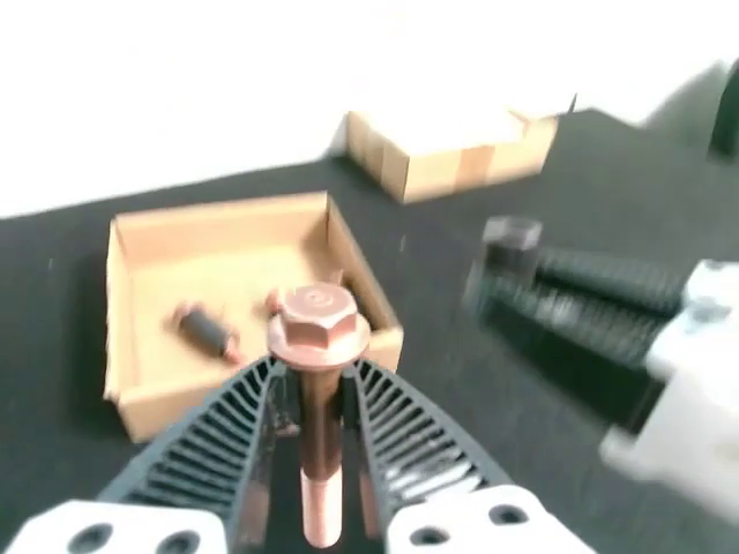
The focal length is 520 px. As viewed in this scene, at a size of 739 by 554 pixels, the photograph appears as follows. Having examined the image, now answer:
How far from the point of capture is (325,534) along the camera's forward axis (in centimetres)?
15.5

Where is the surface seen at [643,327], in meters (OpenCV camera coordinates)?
(0.087, 0.018, 0.160)

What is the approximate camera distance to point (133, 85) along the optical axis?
44.9cm

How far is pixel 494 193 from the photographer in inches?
21.72

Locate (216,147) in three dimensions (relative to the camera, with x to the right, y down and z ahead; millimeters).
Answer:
(-139, -120, 521)

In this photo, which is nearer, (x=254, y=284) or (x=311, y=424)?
(x=311, y=424)

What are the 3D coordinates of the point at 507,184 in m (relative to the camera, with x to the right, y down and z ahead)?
(0.163, -0.091, 0.569)

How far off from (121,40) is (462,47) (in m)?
0.362

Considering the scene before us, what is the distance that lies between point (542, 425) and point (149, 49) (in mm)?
414

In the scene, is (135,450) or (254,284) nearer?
(135,450)

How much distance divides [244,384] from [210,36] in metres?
0.426

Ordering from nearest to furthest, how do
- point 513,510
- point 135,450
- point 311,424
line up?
point 513,510 → point 311,424 → point 135,450

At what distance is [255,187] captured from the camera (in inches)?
20.70

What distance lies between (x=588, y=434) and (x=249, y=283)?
251mm

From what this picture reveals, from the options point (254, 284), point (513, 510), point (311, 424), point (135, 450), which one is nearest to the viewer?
point (513, 510)

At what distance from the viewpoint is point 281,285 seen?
0.398 metres

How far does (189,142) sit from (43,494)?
337 millimetres

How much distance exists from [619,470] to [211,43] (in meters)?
0.445

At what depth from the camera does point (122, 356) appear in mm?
300

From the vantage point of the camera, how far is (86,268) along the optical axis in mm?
402

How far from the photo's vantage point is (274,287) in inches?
15.55

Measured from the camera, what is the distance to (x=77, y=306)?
368 millimetres
